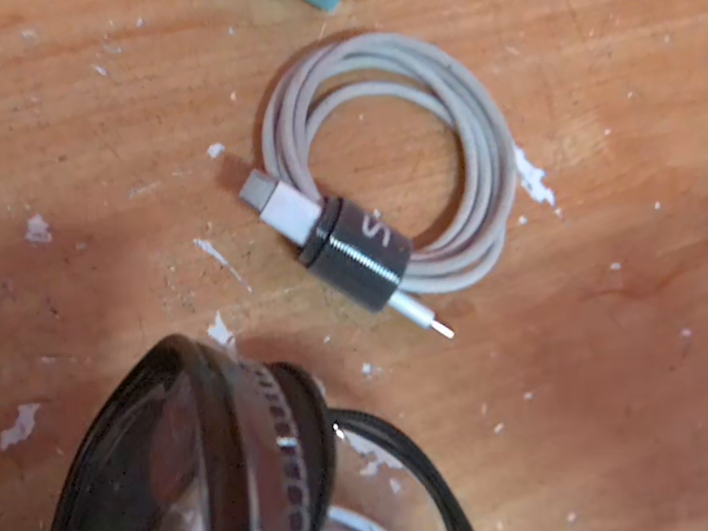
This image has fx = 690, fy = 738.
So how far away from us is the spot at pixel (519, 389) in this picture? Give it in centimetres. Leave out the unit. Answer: 19.3
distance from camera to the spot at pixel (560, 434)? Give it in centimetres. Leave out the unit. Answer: 19.3
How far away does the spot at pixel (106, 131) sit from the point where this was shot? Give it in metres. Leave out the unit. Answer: 0.169
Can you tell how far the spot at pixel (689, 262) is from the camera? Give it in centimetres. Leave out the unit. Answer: 22.2
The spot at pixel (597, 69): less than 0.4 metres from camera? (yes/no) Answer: Yes
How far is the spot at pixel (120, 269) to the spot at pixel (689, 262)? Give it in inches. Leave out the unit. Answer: 6.5
